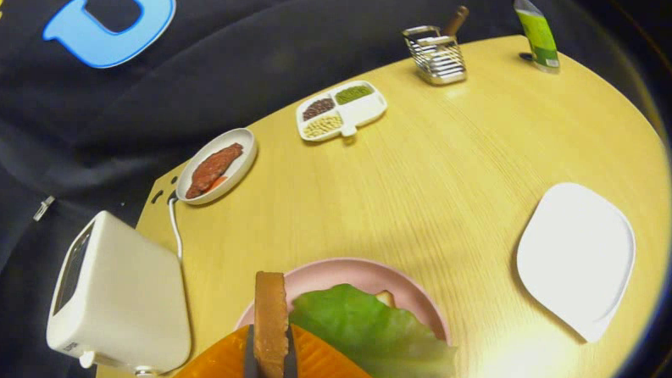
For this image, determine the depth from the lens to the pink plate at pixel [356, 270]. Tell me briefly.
It's roughly 246 mm from the lens.
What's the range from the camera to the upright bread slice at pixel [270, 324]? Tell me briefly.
Maybe 114 mm.
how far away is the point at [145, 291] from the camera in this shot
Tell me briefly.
233 mm.
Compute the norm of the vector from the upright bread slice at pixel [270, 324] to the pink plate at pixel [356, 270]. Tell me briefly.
Somewhere around 142 mm.
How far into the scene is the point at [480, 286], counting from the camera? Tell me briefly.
That's 210 mm.
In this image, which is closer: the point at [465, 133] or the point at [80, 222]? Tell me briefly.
Closer: the point at [465, 133]
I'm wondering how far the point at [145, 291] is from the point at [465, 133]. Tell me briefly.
455 mm
